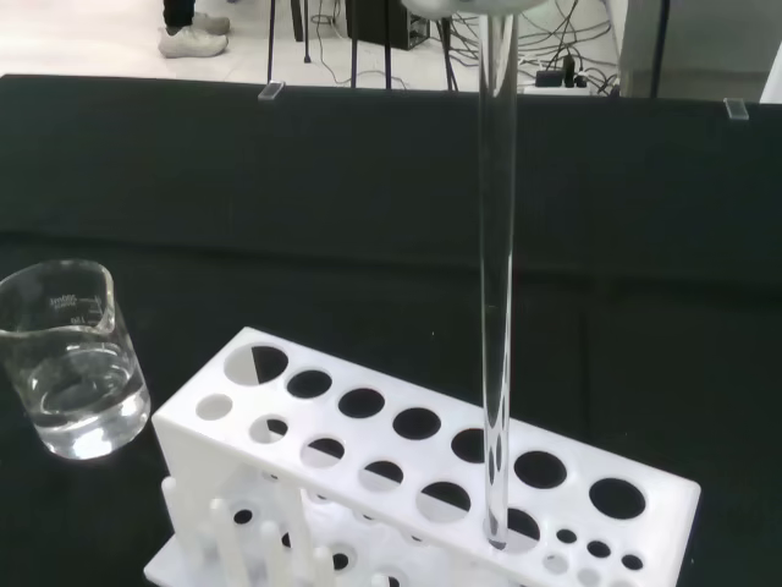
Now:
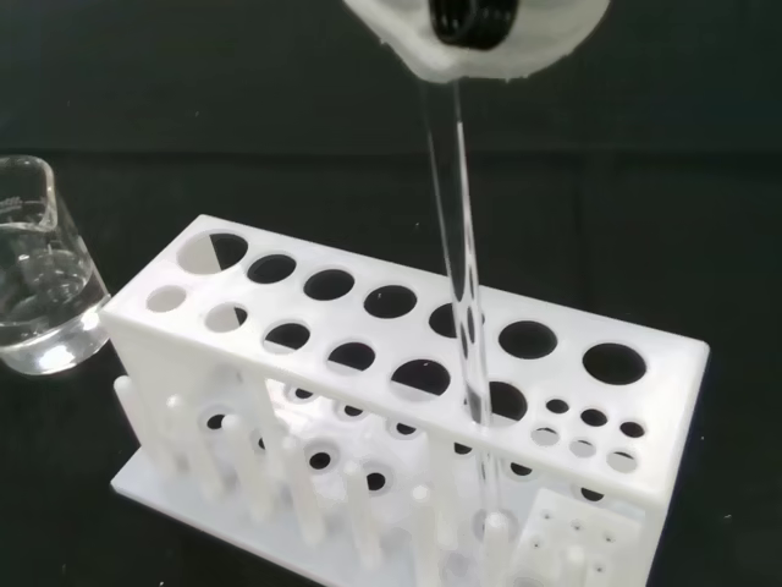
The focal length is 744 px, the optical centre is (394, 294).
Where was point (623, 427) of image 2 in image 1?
[624, 559]
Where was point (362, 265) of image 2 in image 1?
[392, 387]
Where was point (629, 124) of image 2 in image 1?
[630, 248]
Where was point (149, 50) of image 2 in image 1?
[187, 144]
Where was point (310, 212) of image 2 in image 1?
[334, 313]
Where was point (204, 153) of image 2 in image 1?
[236, 249]
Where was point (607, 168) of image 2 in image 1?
[609, 289]
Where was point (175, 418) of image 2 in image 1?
[211, 515]
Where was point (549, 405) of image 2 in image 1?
[559, 534]
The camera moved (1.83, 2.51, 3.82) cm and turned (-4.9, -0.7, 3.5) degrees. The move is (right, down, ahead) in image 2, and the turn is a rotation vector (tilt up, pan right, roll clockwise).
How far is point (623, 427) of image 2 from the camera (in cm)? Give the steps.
In image 1: (624, 559)
Lens distortion: small
Without the rotation = (624, 559) rotated by (4.9, 0.7, -3.5) degrees = (642, 476)
Shift in y = 476 - 427 = 49 px
Pixels from centre = 476 - 294 = 182 px
Depth = (focal length * move down - pixels from centre * move ahead) / shift = (744 * 2.51 - 182 * 3.82) / 49 = (1867.44 - 695.24) / 49 = 1172.2 / 49 = 23.9 cm
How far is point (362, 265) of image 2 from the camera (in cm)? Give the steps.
In image 1: (392, 387)
Lens distortion: small
Without the rotation = (392, 387) rotated by (4.9, 0.7, -3.5) degrees = (405, 323)
Shift in y = 323 - 265 = 58 px
Pixels from centre = 323 - 294 = 29 px
Depth = (focal length * move down - pixels from centre * move ahead) / shift = (744 * 2.51 - 29 * 3.82) / 58 = (1867.44 - 110.78) / 58 = 1756.66 / 58 = 30.3 cm
